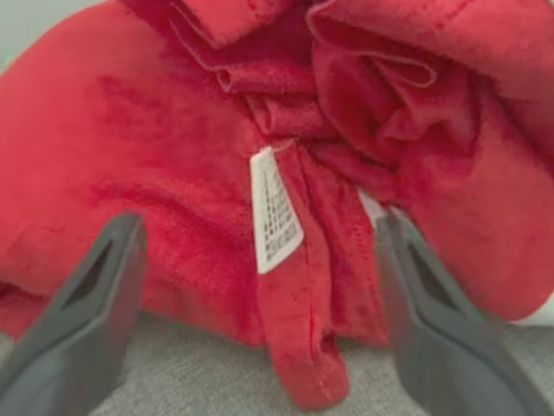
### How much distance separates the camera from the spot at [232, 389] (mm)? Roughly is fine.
181 mm

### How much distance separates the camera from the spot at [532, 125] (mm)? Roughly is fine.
154 mm

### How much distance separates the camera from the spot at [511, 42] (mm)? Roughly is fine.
133 mm

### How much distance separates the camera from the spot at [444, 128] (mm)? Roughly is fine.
156 mm

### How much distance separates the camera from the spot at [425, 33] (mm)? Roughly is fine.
131 mm

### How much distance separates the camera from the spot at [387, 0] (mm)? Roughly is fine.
129 mm

